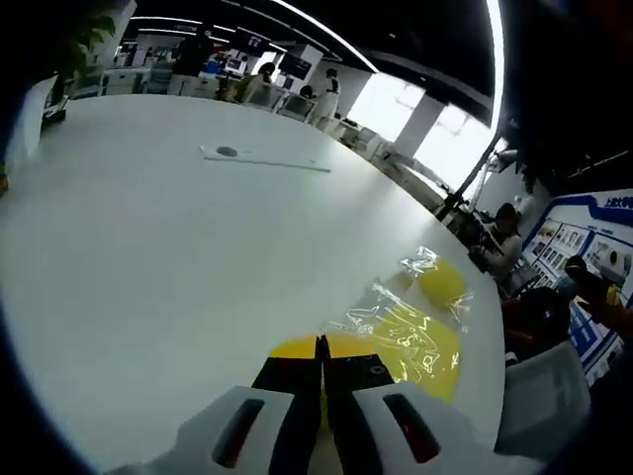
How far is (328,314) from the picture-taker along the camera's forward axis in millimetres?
167

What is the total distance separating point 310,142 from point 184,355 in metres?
0.663

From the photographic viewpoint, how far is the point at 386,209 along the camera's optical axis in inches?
18.13

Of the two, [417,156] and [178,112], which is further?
[417,156]

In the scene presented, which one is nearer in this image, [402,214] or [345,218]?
[345,218]

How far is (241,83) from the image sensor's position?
1.967m

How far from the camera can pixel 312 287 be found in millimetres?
182

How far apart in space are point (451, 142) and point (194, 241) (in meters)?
5.294

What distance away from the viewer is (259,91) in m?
1.921

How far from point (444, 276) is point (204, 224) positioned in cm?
29.9

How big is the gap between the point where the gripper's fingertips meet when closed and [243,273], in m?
0.071

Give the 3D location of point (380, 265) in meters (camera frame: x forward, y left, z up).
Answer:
(0.265, -0.078, -0.037)

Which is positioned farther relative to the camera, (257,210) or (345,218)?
(345,218)

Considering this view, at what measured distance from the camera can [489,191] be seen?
11.057ft

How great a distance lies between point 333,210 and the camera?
322 mm

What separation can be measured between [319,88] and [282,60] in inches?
133.79

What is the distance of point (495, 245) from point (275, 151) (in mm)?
896

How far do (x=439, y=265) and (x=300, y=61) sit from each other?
3.853 m

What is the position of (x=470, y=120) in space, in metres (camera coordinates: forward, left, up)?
(3.373, -3.499, 2.736)

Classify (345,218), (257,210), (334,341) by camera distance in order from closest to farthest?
(334,341)
(257,210)
(345,218)

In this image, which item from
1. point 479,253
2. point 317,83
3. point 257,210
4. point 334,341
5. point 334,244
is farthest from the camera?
point 317,83

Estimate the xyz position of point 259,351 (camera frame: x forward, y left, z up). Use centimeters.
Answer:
(11.6, 3.9, -7.3)

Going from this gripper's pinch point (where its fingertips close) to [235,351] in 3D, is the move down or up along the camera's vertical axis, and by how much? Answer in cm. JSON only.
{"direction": "down", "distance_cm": 2.0}

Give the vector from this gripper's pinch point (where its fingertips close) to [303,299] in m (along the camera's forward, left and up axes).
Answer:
(0.043, 0.012, -0.001)

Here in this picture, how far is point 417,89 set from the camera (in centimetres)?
394.6

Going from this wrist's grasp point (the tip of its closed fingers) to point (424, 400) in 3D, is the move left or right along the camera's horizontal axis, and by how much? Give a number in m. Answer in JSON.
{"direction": "right", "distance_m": 0.034}

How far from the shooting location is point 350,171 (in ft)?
1.882
